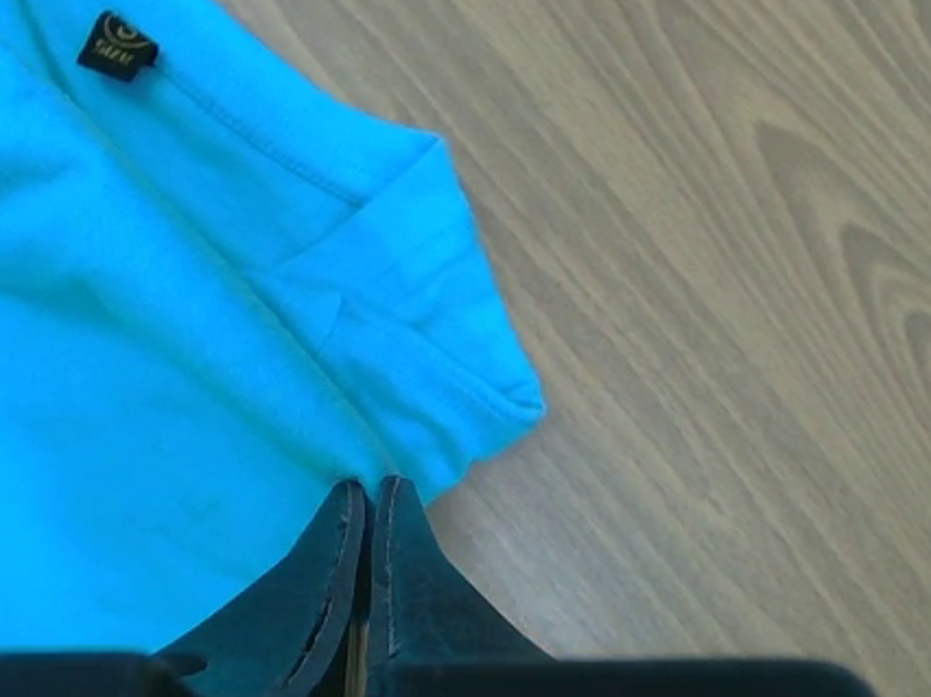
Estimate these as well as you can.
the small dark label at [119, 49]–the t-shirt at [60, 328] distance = 73 millimetres
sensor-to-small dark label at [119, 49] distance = 212 millimetres
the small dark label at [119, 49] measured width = 15 millimetres
